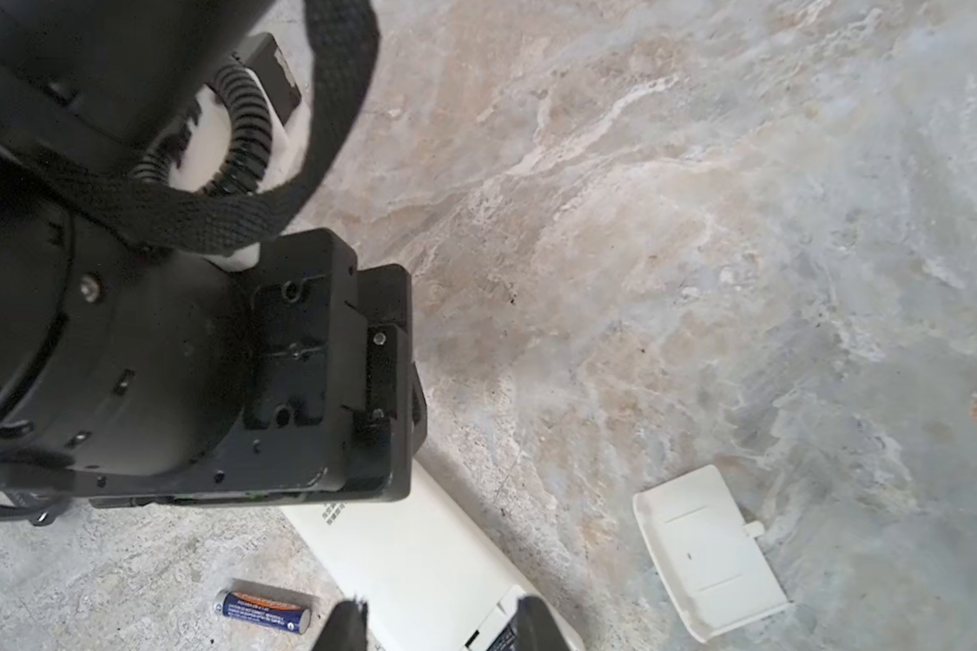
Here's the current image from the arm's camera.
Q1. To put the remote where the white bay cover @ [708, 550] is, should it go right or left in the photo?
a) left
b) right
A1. b) right

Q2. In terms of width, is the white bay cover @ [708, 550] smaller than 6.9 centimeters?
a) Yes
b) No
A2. a) Yes

